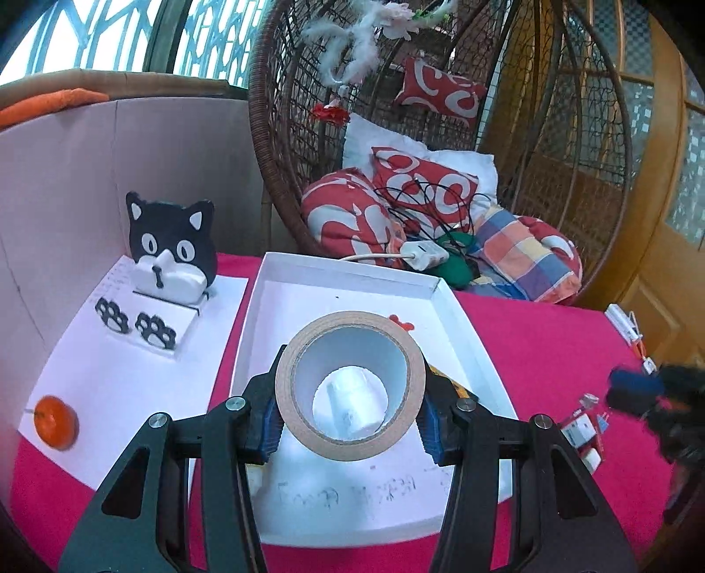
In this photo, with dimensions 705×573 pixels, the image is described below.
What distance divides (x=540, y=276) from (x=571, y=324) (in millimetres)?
137

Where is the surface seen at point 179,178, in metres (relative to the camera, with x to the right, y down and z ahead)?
(-0.324, -0.211, 0.415)

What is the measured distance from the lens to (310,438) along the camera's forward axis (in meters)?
0.070

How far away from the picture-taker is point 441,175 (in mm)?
765

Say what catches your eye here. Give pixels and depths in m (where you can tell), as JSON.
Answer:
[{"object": "white tray", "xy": [467, 326], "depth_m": 0.308}, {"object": "tape roll", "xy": [350, 386]}]

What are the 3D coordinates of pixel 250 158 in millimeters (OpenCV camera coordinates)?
(-353, -465, 844)

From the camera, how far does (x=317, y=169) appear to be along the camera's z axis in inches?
26.57

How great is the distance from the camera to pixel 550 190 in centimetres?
68.5

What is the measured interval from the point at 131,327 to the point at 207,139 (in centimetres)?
47.7

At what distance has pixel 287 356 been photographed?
8.7cm

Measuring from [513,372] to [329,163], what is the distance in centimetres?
68.0

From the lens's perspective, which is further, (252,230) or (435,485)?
(252,230)

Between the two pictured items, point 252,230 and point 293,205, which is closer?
point 293,205

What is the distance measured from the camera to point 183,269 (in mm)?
250

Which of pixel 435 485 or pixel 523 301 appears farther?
pixel 523 301

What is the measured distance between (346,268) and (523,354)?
295 mm

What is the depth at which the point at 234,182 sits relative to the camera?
74.0 cm

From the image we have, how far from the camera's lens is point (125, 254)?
0.953 ft
